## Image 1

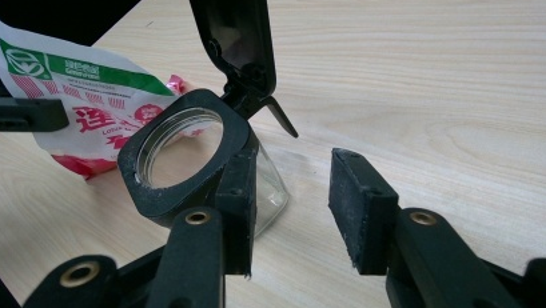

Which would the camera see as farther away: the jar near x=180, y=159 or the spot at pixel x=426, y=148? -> The jar near x=180, y=159
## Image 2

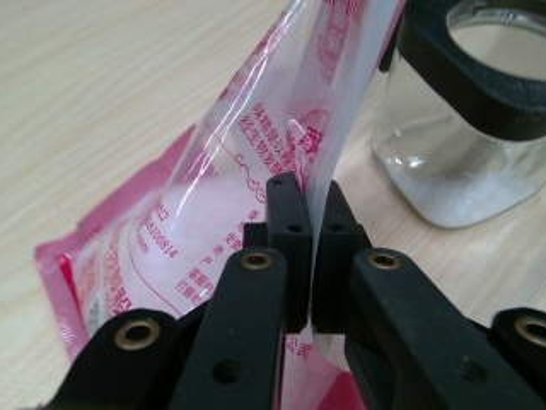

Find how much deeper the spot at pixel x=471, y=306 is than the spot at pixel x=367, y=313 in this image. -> ~9.4 cm
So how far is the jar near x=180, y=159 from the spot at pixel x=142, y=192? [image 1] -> ~12.8 cm
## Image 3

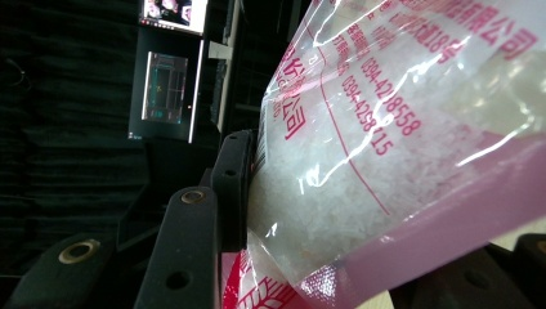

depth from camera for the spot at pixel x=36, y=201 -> ~195.6 cm
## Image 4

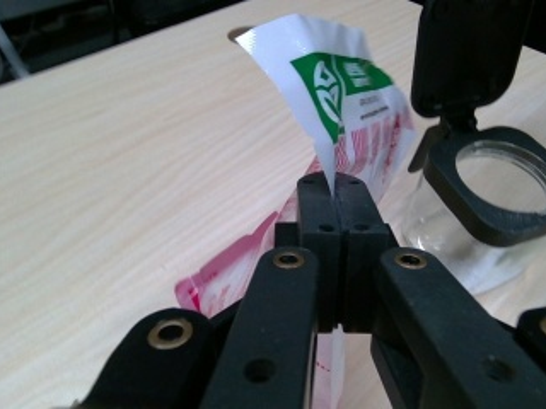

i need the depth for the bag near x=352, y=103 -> ~11.4 cm
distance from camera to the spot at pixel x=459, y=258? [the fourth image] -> ~25.4 cm
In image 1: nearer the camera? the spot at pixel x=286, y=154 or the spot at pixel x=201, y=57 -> The spot at pixel x=286, y=154
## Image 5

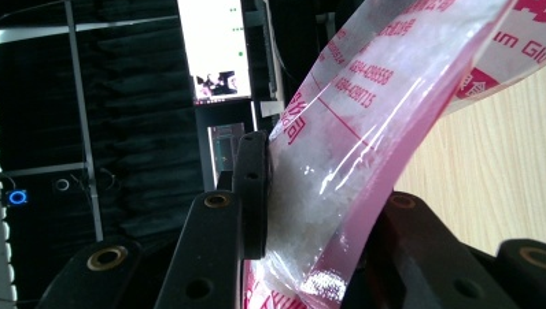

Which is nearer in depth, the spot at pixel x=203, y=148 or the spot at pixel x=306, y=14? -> The spot at pixel x=306, y=14
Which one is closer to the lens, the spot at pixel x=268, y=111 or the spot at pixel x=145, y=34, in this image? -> The spot at pixel x=268, y=111
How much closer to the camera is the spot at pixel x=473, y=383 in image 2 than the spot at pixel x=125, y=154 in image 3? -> 196.3 cm
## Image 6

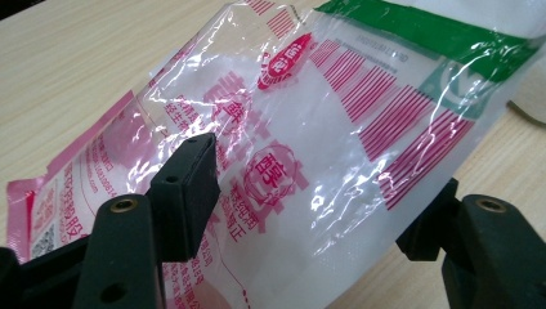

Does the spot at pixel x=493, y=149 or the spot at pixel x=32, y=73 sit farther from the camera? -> The spot at pixel x=32, y=73
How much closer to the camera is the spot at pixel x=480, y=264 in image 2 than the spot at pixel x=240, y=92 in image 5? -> 158.5 cm
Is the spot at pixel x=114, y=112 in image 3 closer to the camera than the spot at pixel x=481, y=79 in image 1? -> No
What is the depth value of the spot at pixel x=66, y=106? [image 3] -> ~188.2 cm
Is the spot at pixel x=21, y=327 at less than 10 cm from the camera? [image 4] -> No
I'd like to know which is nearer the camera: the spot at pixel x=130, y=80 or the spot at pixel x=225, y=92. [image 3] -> The spot at pixel x=225, y=92
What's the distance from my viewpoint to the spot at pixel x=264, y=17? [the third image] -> ~106.7 cm
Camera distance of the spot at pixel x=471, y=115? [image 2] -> ~12.7 cm
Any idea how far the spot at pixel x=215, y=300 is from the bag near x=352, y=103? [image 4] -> ~17.5 cm
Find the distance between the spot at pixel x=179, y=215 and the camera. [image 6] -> ~7.1 cm
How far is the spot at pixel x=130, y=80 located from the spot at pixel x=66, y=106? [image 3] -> ~46.0 cm
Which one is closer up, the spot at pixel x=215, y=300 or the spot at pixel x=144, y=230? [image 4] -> The spot at pixel x=215, y=300
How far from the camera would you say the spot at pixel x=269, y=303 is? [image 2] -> ~6.3 cm
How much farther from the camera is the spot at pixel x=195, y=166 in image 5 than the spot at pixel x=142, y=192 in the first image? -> 203.7 cm
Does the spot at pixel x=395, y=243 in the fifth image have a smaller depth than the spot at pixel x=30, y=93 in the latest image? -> Yes
